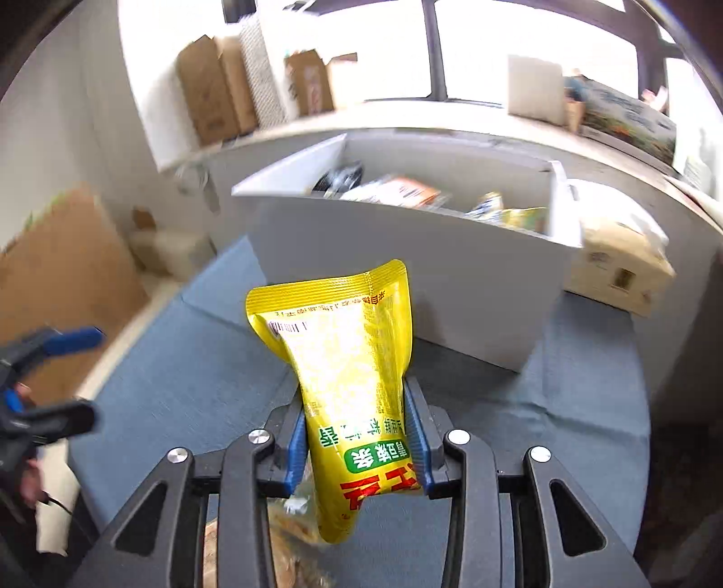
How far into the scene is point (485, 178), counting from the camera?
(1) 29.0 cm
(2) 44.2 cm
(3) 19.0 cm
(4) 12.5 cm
1
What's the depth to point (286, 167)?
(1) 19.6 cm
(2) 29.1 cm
2
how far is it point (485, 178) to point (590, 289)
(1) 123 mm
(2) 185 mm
2
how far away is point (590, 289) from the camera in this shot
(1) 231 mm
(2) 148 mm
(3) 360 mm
1
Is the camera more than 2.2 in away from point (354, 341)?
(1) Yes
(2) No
1
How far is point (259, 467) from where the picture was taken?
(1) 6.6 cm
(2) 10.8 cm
1
